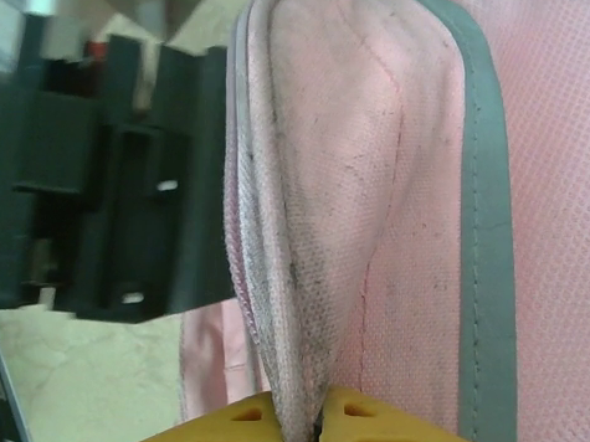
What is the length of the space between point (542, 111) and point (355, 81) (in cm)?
7.6

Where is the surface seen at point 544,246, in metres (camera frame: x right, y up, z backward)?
(0.073, -0.007, -0.142)

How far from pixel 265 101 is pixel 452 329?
83 mm

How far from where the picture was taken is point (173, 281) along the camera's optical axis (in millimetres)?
106

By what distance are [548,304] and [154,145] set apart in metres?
0.114

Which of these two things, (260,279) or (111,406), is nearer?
(260,279)

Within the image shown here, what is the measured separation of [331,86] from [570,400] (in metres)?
0.103

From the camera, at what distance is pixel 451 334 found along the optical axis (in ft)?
0.432

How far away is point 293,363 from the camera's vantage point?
2.98 inches

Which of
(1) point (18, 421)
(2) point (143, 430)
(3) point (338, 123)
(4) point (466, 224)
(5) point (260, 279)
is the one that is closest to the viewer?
(5) point (260, 279)

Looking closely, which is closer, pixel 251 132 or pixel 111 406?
pixel 251 132

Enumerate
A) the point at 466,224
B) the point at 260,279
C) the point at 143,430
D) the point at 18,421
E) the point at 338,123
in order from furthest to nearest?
the point at 18,421 → the point at 143,430 → the point at 466,224 → the point at 338,123 → the point at 260,279

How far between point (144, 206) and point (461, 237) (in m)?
0.089

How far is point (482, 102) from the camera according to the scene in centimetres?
15.5

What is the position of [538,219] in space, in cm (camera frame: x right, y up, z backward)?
(7.3, 0.1, -14.4)

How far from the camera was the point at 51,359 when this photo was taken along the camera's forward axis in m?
0.396

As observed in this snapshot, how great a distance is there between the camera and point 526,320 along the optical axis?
13.6cm

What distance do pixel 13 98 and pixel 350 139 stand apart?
0.066 m

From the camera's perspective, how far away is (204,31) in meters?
0.428

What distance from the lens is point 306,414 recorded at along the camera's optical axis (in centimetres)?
7.4

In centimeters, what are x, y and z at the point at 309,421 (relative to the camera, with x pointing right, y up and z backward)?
(0.2, -3.1, -7.4)

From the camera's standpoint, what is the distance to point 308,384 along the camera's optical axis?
7.7cm
